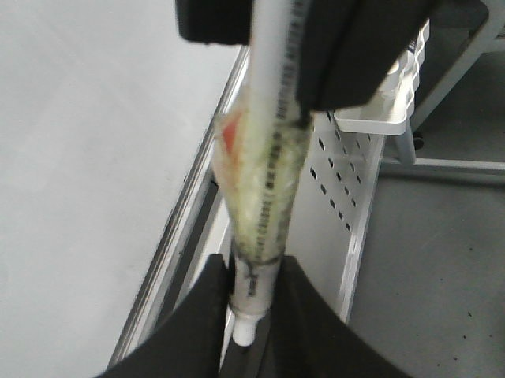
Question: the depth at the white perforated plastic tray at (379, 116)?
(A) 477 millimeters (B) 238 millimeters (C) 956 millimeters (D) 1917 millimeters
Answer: (A)

